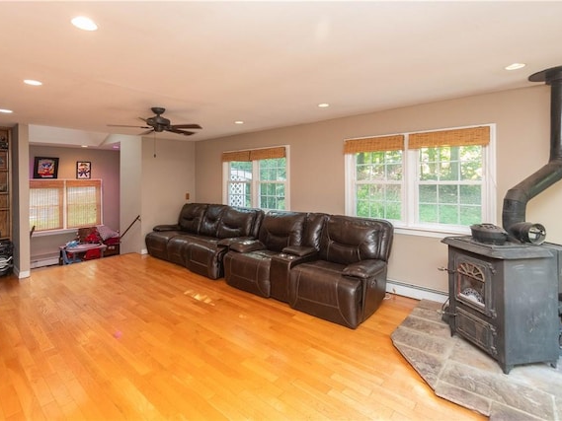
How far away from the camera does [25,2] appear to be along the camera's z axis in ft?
5.06

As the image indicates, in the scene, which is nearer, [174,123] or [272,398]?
[272,398]

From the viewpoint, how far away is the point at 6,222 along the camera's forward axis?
16.6 ft

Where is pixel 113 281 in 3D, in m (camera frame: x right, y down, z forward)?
(-2.49, 1.06, 4.45)

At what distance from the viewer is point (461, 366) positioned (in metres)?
2.27

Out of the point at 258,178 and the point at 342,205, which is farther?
the point at 258,178

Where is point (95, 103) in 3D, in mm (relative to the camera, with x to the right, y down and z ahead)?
(-2126, -1234, 3437)

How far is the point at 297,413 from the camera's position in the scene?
1.91 m

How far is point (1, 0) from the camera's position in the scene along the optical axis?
4.98ft

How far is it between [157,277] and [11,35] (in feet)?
11.5

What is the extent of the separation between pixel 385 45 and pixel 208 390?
2718 mm

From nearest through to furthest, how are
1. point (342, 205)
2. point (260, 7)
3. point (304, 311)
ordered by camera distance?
point (260, 7)
point (304, 311)
point (342, 205)

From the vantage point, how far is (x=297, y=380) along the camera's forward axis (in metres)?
2.24

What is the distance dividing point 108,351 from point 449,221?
12.3 feet

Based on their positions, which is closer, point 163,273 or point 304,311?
point 304,311

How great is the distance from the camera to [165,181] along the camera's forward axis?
20.7 feet

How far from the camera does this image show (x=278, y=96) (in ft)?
10.5

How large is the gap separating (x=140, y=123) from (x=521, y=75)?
15.7ft

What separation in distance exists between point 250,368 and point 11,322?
8.78 feet

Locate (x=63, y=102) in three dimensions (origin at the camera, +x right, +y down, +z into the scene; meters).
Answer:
(-2.45, -1.23, 3.39)

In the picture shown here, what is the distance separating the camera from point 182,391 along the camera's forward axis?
2.12 m

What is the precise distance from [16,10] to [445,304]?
13.7 feet

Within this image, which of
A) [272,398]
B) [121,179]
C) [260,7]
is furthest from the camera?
[121,179]
